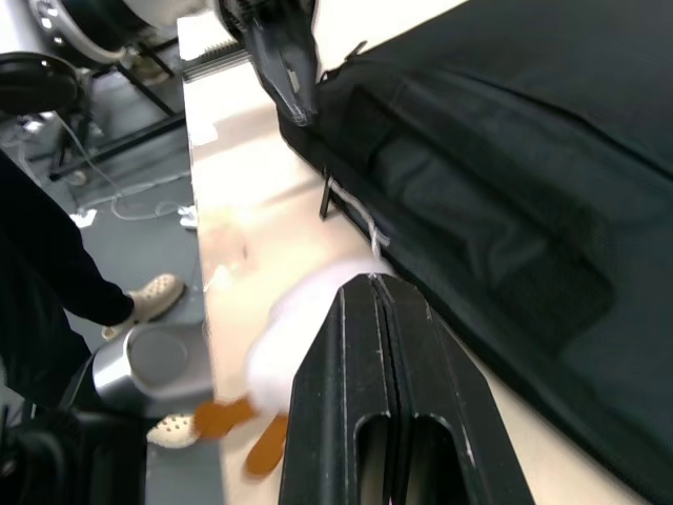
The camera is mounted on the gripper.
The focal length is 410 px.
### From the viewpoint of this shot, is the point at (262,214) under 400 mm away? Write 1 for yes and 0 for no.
1

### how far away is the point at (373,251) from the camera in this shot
235 mm.

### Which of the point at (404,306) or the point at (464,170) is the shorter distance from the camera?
The point at (404,306).

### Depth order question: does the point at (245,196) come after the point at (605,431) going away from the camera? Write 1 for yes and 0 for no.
1

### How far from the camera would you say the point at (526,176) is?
195 mm.

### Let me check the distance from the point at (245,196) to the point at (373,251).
128 mm.

